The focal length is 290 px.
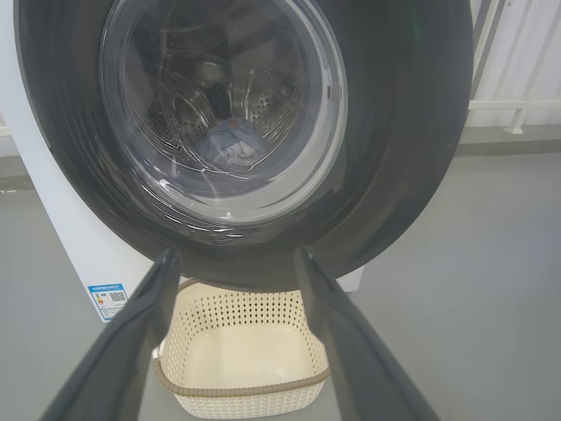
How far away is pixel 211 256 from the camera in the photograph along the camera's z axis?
38.8 cm

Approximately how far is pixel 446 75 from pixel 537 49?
1.442 metres

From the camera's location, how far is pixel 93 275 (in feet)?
1.588

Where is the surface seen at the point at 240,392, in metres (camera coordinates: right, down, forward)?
(-0.050, 0.230, 0.360)

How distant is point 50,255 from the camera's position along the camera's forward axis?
0.711 m

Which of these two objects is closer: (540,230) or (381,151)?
(381,151)

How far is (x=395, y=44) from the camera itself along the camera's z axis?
22.9 centimetres

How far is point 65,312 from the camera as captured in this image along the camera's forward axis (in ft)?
1.930

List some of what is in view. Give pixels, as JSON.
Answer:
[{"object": "clothes", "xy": [229, 143]}, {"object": "steel drum", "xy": [276, 99]}]

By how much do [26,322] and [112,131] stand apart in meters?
0.523

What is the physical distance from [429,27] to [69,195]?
0.479 metres

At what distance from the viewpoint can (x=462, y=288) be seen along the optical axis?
721mm

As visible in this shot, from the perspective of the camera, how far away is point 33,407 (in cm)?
43.1

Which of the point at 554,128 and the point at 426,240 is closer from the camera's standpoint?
the point at 426,240

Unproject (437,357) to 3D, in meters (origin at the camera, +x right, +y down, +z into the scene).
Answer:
(0.293, 0.275, 0.565)

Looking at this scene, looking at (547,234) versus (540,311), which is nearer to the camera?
(540,311)

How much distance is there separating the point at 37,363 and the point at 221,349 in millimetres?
359

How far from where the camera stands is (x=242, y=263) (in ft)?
1.246
